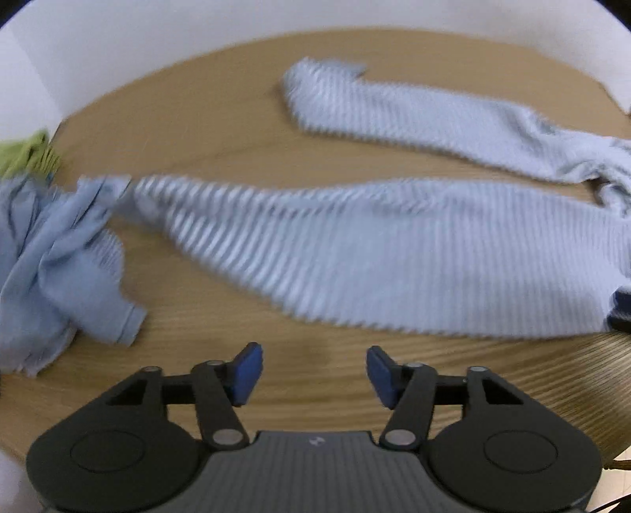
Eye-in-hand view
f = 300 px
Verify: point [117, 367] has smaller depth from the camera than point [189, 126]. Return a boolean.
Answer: true
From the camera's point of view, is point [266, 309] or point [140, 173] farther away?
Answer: point [140, 173]
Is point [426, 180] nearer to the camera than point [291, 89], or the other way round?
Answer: point [426, 180]
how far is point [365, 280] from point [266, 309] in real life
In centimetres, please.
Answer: 8.1 cm
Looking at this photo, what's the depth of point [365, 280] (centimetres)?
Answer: 22.9 cm
